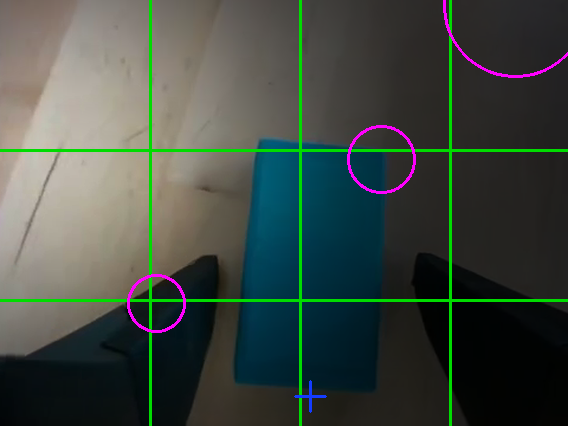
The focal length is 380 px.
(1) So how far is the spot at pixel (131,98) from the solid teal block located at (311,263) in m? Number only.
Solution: 0.074
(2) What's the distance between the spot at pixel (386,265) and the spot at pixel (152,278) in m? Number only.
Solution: 0.066
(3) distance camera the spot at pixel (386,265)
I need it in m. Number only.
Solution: 0.110
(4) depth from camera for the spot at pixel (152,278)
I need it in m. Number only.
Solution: 0.108
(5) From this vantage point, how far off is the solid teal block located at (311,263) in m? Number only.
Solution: 0.096
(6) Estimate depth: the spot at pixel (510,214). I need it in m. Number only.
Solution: 0.113
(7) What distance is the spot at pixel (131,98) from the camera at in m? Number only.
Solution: 0.117
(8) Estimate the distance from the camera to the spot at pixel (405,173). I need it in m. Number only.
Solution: 0.114
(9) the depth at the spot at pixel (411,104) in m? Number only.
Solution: 0.118
